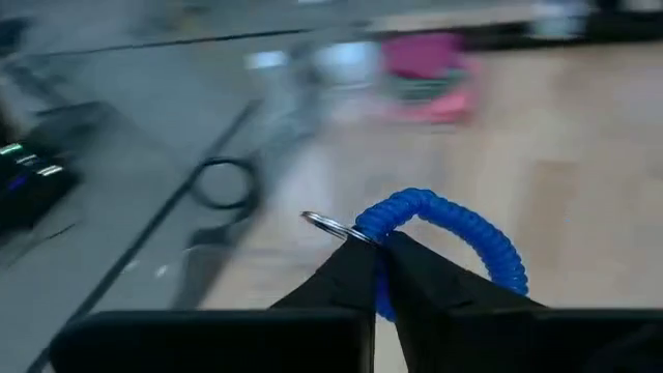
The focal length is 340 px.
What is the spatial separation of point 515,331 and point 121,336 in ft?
0.144

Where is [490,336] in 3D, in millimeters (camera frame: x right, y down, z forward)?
(16, 15, 34)

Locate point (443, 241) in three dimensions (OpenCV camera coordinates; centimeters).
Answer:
(13.5, 6.3, 41.5)

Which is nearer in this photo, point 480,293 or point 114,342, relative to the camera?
point 114,342

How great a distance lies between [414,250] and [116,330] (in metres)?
0.065

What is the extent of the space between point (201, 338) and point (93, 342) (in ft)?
0.043

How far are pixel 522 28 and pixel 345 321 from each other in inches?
26.55

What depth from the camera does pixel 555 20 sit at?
53.4 centimetres

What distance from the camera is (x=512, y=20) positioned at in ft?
1.841

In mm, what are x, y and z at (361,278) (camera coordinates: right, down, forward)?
(6, 19, 73)

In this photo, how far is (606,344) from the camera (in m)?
0.033

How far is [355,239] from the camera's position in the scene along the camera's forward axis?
96 mm

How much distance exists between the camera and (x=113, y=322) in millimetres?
38

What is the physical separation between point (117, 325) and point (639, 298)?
1.444ft

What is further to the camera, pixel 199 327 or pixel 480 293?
pixel 480 293

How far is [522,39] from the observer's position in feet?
1.871

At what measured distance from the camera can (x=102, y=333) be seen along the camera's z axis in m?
0.038

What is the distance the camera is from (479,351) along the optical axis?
34 mm

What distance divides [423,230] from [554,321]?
411mm

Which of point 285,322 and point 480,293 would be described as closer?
point 285,322

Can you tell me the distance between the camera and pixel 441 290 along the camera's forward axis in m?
0.063
